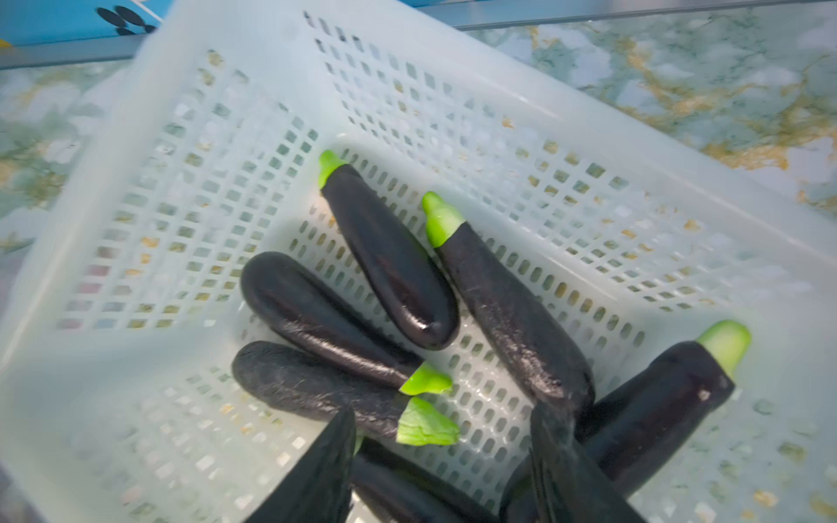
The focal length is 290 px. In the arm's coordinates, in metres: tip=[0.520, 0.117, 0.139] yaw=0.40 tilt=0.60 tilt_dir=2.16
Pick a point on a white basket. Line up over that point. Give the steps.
White basket: pixel (652, 246)
Where the gripper would land: (457, 353)
Error right in the image ≈ 0.100 m
Error up in the image ≈ 0.062 m
Image right, in the arm's axes = (cos(yaw), sin(yaw)) = (cos(0.40), sin(0.40)) = (0.921, 0.389)
Image up, in the arm's axes = (-sin(yaw), cos(yaw)) = (-0.389, 0.921)
Move = error right * image right + error up * image up = 0.100 * (0.921, 0.389) + 0.062 * (-0.389, 0.921) = (0.068, 0.096) m
Target = tip + move = (0.520, 0.117) + (0.068, 0.096) = (0.588, 0.213) m
Distance to move = sqrt(0.068^2 + 0.096^2) = 0.118 m
Lined up to begin with (within 0.02 m)? 0.118 >= 0.02, so no
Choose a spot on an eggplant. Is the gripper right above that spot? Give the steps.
Eggplant: pixel (408, 282)
Where the gripper would land: (457, 353)
Error right in the image ≈ -0.028 m
Error up in the image ≈ 0.045 m
Image right, in the arm's axes = (cos(yaw), sin(yaw)) = (cos(0.40), sin(0.40)) = (0.921, 0.389)
Image up, in the arm's axes = (-sin(yaw), cos(yaw)) = (-0.389, 0.921)
Move = error right * image right + error up * image up = -0.028 * (0.921, 0.389) + 0.045 * (-0.389, 0.921) = (-0.043, 0.031) m
Target = tip + move = (0.520, 0.117) + (-0.043, 0.031) = (0.477, 0.148) m
Distance to move = sqrt((-0.043)^2 + 0.031^2) = 0.053 m
Lined up (within 0.02 m)? 0.053 >= 0.02, so no
